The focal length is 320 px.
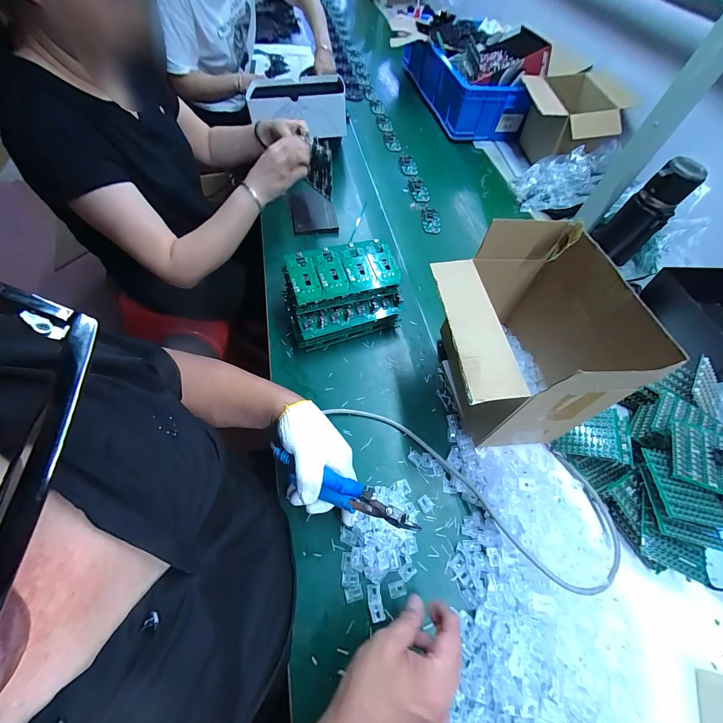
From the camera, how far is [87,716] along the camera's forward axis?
0.547 feet

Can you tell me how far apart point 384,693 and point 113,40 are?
0.883 meters

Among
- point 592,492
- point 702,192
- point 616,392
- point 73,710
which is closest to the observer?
point 73,710

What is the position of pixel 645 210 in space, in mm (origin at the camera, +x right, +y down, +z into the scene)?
(544, -290, 608)

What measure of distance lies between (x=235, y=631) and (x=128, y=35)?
0.798 meters

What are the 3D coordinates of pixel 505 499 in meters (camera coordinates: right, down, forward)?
(0.192, 0.184, 0.423)

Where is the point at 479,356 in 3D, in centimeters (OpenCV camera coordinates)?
(13.6, -0.5, 36.6)

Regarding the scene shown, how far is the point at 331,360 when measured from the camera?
0.560m

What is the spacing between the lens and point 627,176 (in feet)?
2.086

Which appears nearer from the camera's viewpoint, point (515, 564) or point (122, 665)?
point (122, 665)

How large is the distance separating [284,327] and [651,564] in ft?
2.089

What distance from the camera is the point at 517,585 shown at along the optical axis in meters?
0.378

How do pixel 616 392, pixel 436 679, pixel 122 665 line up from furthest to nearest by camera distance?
pixel 616 392 > pixel 436 679 > pixel 122 665

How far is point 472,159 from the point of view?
1019mm

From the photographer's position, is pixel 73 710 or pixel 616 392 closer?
pixel 73 710

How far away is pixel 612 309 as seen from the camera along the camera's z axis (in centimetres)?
39.8

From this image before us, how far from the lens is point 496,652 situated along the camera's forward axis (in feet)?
1.164

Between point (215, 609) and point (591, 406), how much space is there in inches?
17.17

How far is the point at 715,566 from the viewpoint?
0.407 meters

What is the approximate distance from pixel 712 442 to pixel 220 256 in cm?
83.3

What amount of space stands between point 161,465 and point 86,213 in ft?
1.663

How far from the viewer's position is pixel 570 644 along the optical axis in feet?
1.109
